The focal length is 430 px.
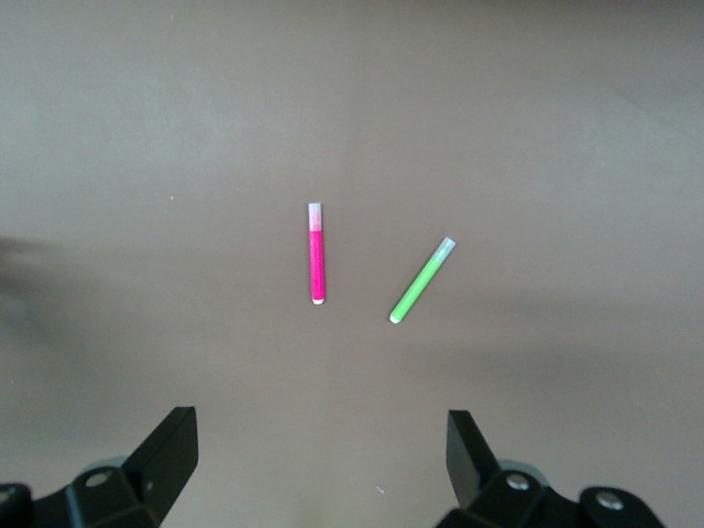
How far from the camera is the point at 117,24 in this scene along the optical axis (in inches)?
20.64

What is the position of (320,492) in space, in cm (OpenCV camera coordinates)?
(-5.0, 33.5, 62.6)

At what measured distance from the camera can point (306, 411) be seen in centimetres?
60.4

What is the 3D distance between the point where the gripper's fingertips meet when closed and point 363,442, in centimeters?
48.7

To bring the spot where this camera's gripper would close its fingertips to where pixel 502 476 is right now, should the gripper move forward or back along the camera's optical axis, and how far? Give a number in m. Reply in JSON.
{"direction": "back", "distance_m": 0.059}

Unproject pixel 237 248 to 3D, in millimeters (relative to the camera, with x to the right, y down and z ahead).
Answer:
(-157, -24, 567)

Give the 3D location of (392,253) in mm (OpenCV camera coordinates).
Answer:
(49, -16, 560)

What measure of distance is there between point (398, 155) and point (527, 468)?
47.6 cm

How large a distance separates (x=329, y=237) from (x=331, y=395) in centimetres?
22.3

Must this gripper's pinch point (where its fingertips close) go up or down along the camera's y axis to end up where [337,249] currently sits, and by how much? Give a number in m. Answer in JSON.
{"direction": "up", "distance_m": 0.082}

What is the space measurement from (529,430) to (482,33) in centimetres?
52.9

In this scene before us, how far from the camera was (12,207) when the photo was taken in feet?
1.862

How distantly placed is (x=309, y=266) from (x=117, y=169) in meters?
0.283

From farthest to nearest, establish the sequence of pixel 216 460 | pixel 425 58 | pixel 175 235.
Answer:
1. pixel 216 460
2. pixel 175 235
3. pixel 425 58

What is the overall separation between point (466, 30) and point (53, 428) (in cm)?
79.1

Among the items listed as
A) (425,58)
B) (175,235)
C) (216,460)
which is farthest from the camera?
(216,460)

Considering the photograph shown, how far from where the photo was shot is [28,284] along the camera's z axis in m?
0.585

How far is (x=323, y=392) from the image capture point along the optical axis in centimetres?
59.8

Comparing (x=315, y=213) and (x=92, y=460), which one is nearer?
(x=315, y=213)

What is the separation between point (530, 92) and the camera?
52.0 cm

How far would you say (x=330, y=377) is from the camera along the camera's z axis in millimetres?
594

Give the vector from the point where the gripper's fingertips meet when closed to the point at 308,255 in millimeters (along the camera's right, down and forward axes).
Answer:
(-50, -73, 401)

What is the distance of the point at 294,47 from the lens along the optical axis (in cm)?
52.1

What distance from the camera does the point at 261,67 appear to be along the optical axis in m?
0.527

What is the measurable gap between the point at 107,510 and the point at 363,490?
1.960 feet

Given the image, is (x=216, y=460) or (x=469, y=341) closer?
(x=469, y=341)

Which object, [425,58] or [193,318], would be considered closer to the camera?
[425,58]
